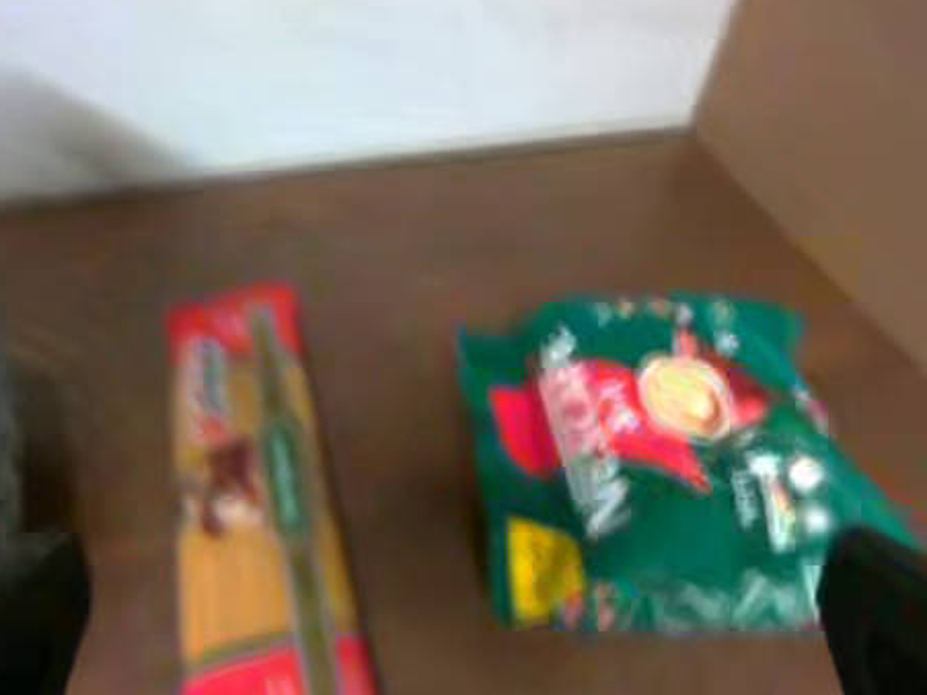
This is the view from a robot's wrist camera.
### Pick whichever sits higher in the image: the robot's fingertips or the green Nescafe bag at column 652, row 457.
the green Nescafe bag at column 652, row 457

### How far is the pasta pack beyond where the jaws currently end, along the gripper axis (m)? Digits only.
0.218

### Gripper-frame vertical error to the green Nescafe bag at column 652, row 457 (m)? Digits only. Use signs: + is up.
-0.132

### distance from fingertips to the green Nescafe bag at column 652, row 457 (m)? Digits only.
0.279

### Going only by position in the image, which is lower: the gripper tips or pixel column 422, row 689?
pixel column 422, row 689

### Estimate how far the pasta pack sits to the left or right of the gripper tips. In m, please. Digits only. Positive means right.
-0.115

